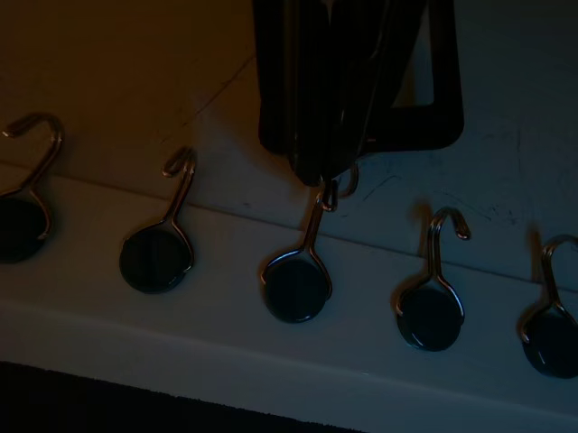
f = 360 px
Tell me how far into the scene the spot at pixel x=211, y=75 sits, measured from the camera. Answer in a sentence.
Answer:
The distance between the lens and the spot at pixel x=211, y=75 is 10.9 cm.
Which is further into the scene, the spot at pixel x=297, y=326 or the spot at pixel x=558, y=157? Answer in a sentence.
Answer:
In this photo, of the spot at pixel x=297, y=326 and the spot at pixel x=558, y=157, the more distant one is the spot at pixel x=558, y=157.
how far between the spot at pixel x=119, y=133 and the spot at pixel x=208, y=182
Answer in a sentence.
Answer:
A straight line from the spot at pixel x=119, y=133 to the spot at pixel x=208, y=182 would be 3.0 cm long.
